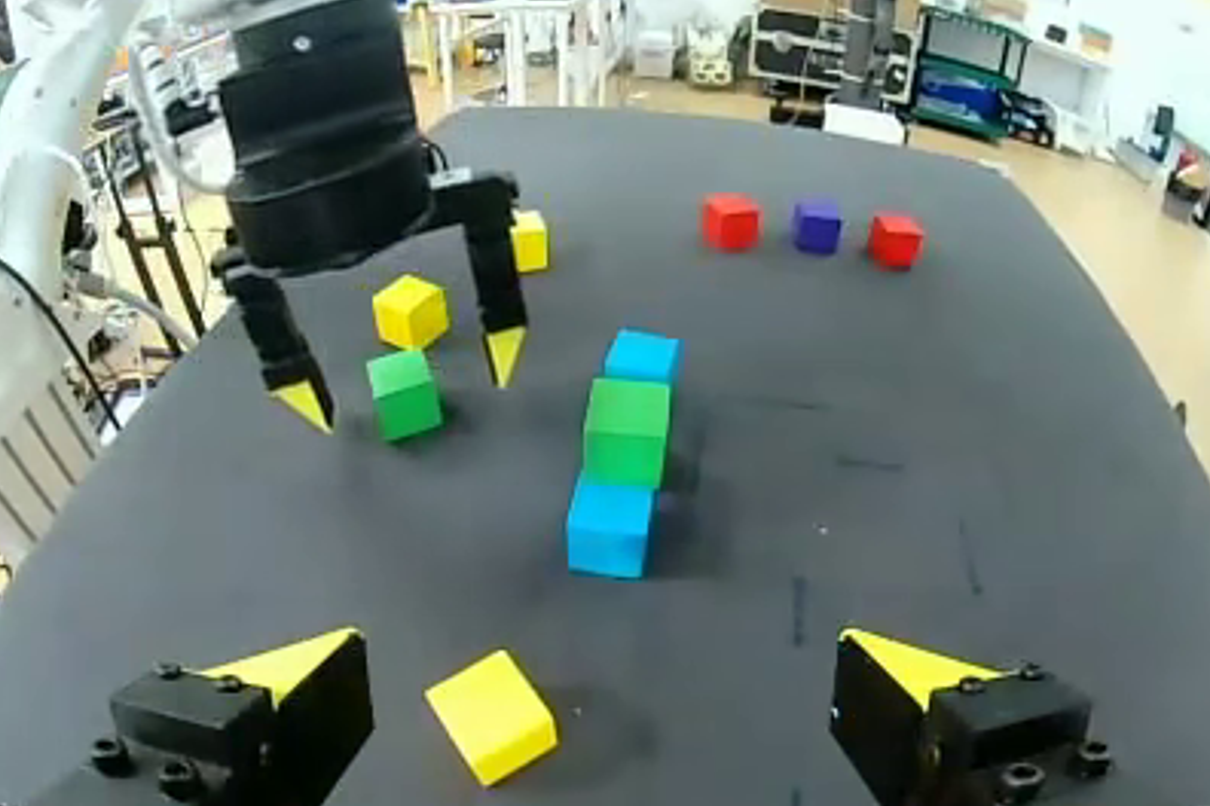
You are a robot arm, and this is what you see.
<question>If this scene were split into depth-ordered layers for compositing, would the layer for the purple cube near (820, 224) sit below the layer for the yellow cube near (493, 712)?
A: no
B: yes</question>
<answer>B</answer>
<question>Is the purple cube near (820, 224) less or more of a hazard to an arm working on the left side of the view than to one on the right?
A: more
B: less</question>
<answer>B</answer>
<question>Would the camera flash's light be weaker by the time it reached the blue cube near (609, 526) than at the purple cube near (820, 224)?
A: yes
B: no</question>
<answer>B</answer>
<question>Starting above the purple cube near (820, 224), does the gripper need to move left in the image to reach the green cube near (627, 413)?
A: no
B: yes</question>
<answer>B</answer>
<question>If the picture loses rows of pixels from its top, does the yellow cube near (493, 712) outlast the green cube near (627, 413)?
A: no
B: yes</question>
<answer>B</answer>
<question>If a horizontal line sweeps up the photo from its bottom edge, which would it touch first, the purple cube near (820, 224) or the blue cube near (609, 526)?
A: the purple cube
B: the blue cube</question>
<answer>B</answer>
